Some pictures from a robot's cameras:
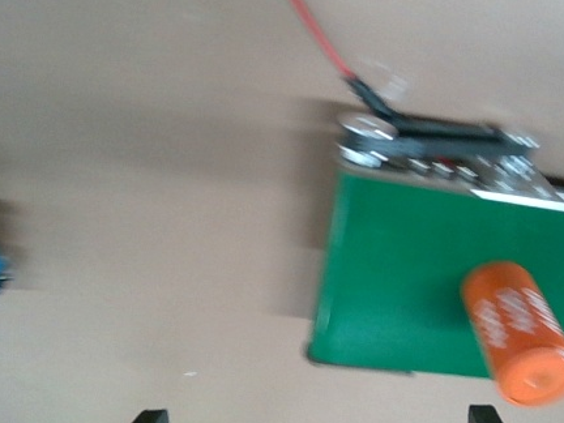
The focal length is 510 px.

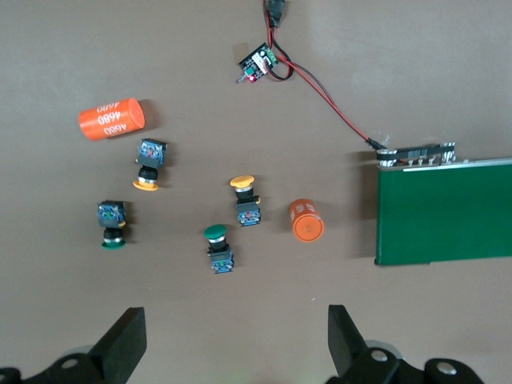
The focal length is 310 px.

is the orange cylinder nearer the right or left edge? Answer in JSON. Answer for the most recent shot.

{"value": "left"}

